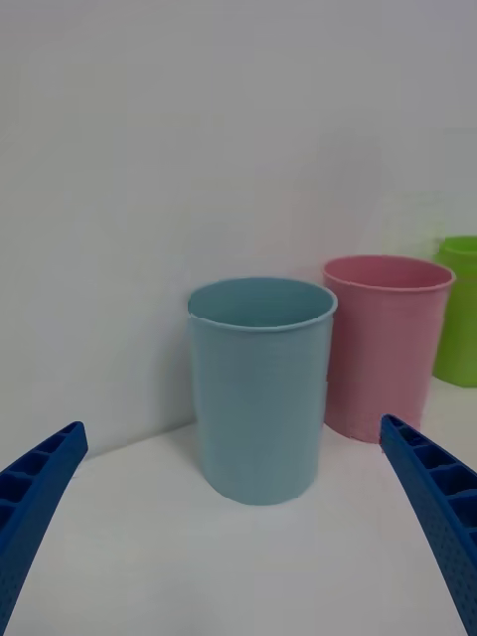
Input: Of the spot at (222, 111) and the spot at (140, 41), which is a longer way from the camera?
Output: the spot at (222, 111)
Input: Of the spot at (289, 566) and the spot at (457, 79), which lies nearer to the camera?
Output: the spot at (289, 566)
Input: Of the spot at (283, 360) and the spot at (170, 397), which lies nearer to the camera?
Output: the spot at (283, 360)
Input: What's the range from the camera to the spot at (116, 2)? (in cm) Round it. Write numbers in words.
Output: thirty-seven centimetres
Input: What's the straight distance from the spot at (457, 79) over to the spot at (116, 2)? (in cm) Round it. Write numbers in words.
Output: fifty centimetres
